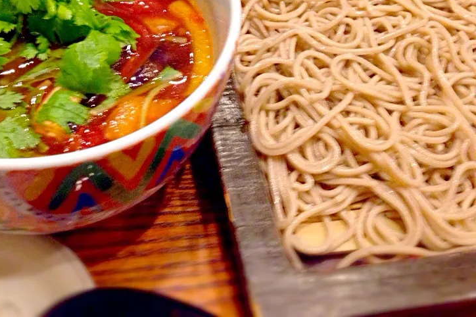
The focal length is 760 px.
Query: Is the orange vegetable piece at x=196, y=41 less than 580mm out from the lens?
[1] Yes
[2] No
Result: [1]
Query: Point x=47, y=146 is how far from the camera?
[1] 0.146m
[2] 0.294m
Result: [2]
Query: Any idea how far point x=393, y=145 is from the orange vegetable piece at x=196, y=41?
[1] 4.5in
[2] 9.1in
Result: [1]
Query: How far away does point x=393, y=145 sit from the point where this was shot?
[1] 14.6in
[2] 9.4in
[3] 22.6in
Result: [1]
